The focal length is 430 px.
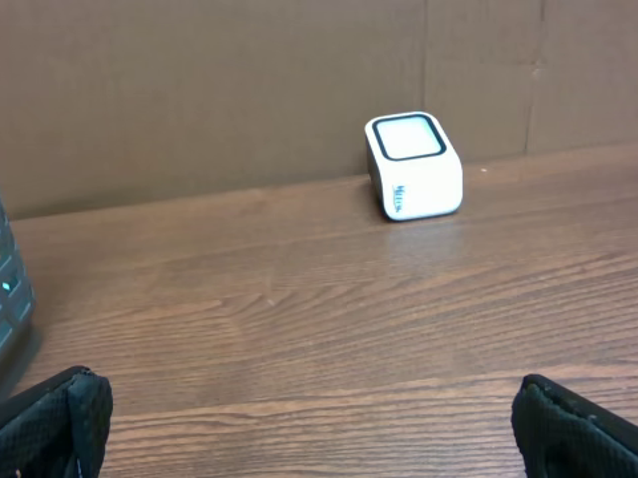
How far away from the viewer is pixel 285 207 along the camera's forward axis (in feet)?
1.830

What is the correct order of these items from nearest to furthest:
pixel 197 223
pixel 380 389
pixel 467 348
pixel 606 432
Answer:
pixel 606 432 → pixel 380 389 → pixel 467 348 → pixel 197 223

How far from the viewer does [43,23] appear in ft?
1.714

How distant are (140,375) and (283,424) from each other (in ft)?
0.418

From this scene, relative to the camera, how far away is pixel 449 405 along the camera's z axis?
28.1cm

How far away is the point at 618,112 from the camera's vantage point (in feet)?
1.964

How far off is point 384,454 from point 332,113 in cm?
44.7

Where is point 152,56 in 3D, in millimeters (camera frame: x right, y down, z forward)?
(-214, -235, 546)

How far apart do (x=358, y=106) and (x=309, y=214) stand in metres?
0.169

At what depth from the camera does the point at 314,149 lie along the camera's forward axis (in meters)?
0.613

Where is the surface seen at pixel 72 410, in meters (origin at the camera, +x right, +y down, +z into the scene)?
(-0.049, 0.034, 0.084)

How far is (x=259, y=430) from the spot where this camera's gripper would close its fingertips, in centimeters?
20.8

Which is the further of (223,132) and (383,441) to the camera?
(223,132)

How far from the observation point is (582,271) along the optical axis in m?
0.383

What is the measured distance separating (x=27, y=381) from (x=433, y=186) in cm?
42.3

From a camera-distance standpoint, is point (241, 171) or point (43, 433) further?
point (241, 171)

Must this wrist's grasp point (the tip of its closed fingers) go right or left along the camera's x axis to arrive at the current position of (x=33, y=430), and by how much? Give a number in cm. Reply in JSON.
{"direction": "left", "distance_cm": 4.6}

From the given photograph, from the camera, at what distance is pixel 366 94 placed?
1.893ft

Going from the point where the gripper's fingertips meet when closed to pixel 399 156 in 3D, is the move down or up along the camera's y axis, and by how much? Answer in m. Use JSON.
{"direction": "up", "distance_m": 0.127}

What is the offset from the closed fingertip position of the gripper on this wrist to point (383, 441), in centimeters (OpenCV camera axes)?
(4.3, 9.0, 16.9)

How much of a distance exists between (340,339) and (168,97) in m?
0.417

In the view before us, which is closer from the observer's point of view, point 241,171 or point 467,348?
point 467,348

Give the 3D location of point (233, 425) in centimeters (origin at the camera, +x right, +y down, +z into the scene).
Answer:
(-5.7, 12.5, 28.5)

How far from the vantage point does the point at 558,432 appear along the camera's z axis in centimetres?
8.1

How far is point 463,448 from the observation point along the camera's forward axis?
0.255m

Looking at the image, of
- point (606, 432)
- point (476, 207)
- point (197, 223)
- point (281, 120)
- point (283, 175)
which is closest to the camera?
point (606, 432)

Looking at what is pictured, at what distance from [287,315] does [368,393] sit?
108mm
